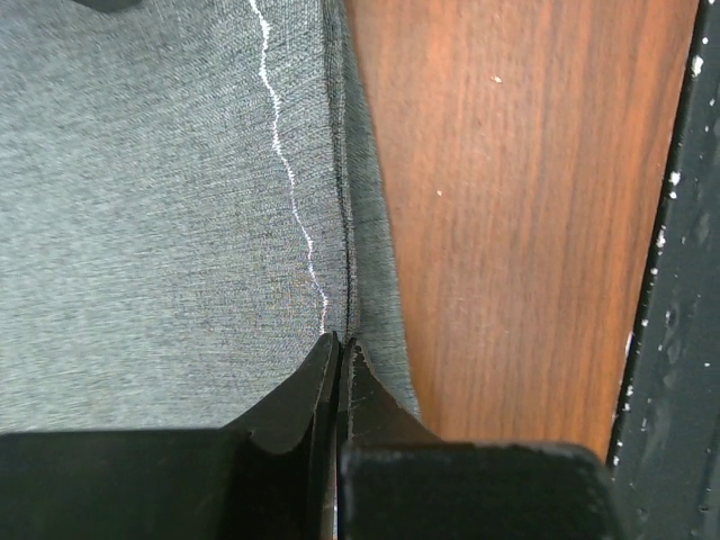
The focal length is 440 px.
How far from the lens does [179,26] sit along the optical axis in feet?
0.528

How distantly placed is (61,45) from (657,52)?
0.228 meters

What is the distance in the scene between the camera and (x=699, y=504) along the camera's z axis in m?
0.198

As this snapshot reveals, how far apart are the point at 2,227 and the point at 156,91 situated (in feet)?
0.311

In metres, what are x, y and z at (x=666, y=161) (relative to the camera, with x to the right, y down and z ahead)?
(0.120, -0.045, 0.174)

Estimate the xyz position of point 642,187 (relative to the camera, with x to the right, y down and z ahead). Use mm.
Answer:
(112, -35, 176)

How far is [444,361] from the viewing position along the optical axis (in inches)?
7.71

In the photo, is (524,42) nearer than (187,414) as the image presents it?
Yes

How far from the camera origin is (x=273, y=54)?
159 millimetres

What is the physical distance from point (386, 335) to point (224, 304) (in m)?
0.072

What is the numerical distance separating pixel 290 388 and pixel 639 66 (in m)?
0.176

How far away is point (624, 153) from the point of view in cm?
17.4

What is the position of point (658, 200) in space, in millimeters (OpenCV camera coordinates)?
(119, -30, 177)

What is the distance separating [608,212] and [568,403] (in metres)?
0.086

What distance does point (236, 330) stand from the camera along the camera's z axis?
0.631 ft

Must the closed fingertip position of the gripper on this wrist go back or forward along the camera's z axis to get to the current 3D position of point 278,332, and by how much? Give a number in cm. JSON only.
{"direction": "forward", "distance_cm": 4.2}

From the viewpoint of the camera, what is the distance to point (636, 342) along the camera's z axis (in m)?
0.189

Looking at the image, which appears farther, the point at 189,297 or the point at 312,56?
the point at 189,297

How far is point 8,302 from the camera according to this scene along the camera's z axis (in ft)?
0.649

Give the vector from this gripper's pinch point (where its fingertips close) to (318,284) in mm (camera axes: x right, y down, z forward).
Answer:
(-12, -20, 34)

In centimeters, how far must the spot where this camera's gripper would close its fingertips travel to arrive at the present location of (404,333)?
4.7

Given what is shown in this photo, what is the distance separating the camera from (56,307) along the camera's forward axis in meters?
0.196

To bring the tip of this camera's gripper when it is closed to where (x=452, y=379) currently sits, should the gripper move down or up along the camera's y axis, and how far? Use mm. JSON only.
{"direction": "down", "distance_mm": 23}

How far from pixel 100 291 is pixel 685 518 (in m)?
0.286
